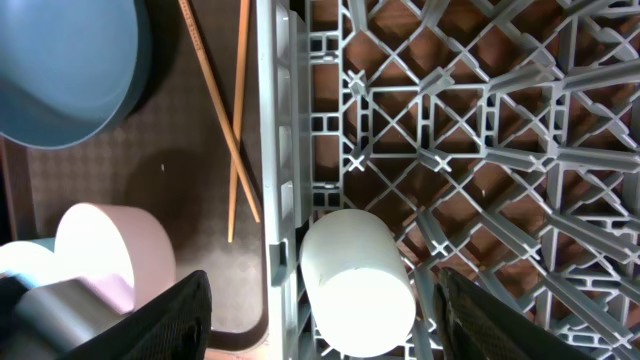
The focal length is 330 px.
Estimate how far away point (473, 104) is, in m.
0.26
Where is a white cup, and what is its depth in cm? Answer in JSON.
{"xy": [354, 274], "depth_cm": 18.0}
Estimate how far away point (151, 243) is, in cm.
26.2
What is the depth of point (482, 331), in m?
0.06
